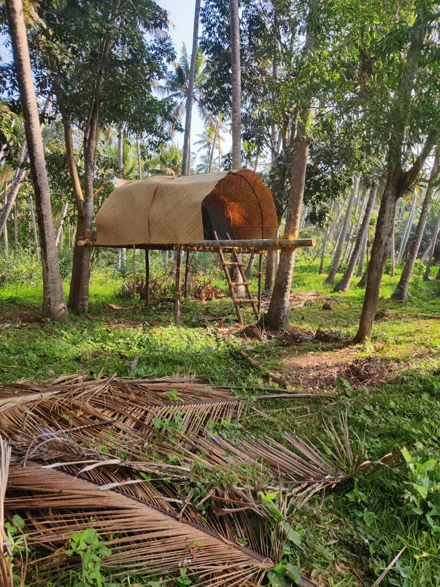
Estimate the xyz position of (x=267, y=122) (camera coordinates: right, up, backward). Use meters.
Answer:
(1.03, 3.72, -7.83)

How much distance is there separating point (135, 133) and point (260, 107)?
429 centimetres

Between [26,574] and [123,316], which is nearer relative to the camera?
[26,574]

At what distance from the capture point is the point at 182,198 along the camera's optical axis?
23.0 ft

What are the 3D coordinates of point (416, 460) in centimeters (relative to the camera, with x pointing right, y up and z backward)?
(131, -112, -240)

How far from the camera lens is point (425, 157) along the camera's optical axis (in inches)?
191

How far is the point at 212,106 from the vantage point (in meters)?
13.1

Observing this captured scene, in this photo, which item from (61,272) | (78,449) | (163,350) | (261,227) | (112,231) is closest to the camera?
(78,449)

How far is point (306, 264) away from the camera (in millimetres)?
27956

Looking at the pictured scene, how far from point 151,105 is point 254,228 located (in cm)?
387

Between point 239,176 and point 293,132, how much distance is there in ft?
16.2

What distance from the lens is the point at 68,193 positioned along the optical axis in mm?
9334

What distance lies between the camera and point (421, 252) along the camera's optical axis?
33283 millimetres

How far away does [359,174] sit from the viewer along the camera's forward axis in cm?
1039

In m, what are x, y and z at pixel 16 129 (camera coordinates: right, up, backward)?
(-4.31, 3.47, -7.59)

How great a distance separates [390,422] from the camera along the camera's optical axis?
3.16 meters

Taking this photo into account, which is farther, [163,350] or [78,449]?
[163,350]

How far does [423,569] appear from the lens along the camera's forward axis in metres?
1.85

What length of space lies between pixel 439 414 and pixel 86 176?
7.57m

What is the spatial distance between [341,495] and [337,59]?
18.1 ft

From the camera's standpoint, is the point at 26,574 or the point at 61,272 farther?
the point at 61,272

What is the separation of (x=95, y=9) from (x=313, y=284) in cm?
1305

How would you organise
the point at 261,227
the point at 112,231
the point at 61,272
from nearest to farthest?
the point at 112,231 < the point at 261,227 < the point at 61,272
